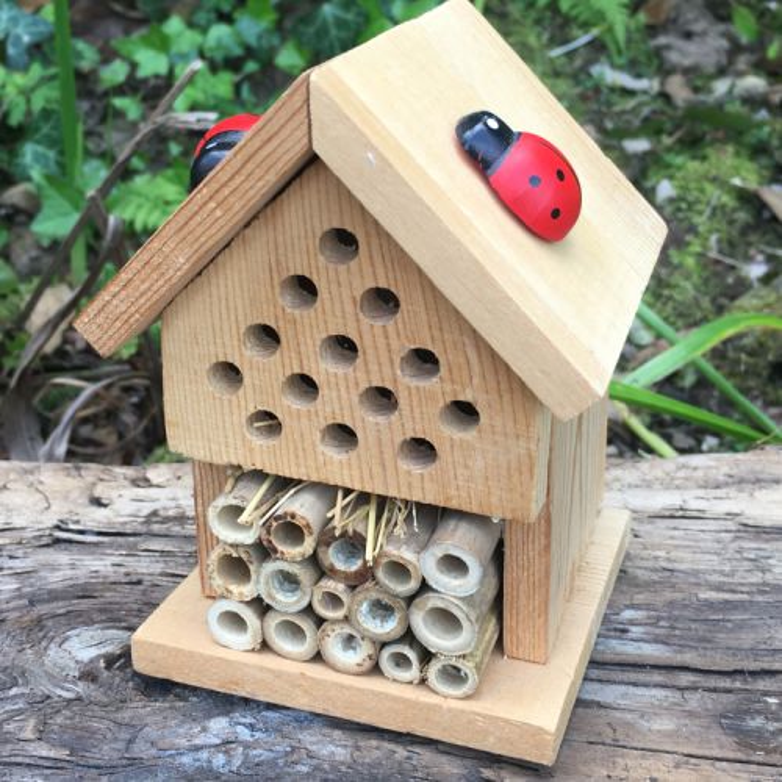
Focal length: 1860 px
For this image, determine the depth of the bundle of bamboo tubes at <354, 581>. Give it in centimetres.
Approximately 53.2cm.
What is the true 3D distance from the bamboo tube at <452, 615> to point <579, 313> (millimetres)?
Approximately 99mm.
